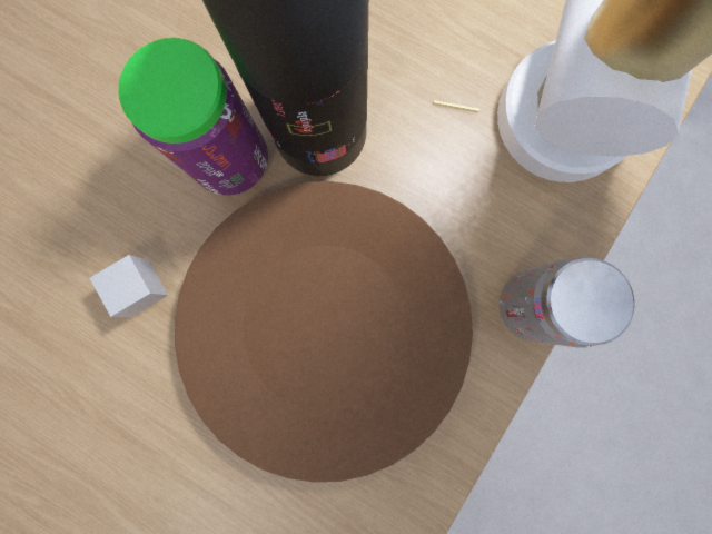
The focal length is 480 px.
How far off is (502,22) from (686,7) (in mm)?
246

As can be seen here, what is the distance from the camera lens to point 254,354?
437 mm

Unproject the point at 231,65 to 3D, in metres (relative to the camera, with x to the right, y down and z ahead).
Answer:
(-0.120, -0.196, 0.469)

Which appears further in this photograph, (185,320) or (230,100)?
(185,320)

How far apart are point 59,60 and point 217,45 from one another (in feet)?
0.508

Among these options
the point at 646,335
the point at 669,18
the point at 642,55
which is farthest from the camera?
the point at 646,335

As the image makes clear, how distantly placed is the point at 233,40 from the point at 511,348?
336 mm

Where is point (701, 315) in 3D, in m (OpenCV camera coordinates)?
(0.964, 0.135, 1.352)

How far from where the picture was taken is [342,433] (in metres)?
0.422

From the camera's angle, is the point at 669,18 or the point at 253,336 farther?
the point at 253,336

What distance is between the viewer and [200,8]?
47.6 centimetres

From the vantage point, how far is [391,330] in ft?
1.434

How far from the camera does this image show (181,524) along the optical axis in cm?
42.6

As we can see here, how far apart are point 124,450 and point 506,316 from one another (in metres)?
0.359

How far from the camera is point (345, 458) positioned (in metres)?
0.412

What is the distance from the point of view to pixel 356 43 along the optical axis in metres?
0.272

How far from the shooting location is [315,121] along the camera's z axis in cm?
33.2
